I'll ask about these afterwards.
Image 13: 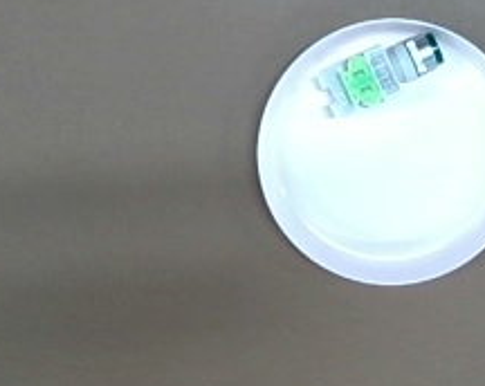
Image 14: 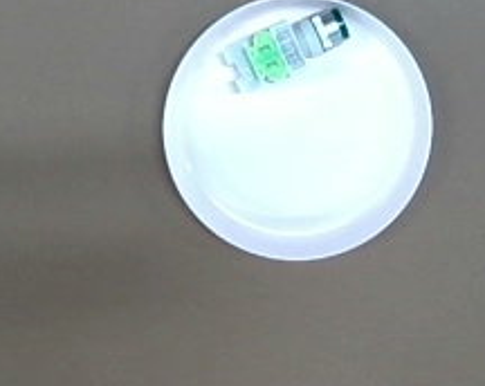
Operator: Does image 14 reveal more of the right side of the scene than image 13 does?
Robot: yes
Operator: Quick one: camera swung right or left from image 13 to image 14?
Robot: right
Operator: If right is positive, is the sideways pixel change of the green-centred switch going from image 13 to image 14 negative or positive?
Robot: negative
